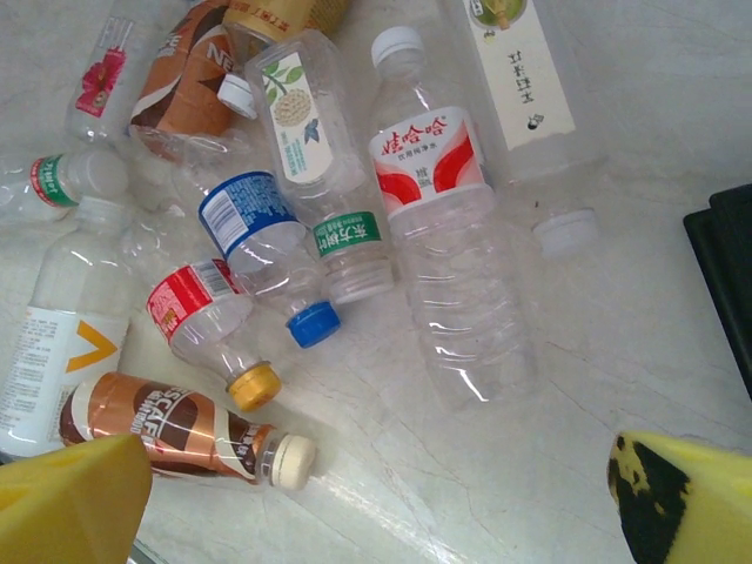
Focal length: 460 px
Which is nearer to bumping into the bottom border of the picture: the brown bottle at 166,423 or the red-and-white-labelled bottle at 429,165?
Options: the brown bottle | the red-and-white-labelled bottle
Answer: the brown bottle
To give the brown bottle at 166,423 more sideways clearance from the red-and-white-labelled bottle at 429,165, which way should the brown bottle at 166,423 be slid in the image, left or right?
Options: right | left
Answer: left
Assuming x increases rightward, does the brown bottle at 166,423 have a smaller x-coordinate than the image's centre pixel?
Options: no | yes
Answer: yes
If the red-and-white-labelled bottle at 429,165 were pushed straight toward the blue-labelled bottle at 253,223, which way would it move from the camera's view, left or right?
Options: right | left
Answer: left
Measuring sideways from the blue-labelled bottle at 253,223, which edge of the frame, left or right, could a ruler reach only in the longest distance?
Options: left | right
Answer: right
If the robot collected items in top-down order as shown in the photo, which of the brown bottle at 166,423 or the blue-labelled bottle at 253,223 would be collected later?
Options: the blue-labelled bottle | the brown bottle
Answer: the brown bottle
